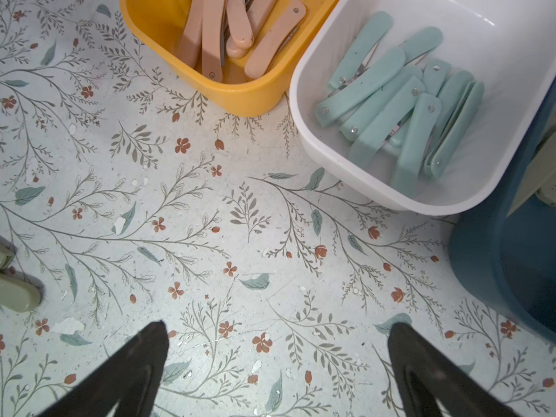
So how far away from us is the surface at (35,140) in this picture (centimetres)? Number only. 25.7
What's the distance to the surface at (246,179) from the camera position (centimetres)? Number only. 24.2
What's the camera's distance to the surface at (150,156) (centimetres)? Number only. 24.9
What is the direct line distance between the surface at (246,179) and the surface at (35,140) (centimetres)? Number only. 24.0
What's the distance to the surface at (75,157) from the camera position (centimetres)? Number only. 25.3
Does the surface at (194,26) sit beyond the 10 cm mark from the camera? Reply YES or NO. YES
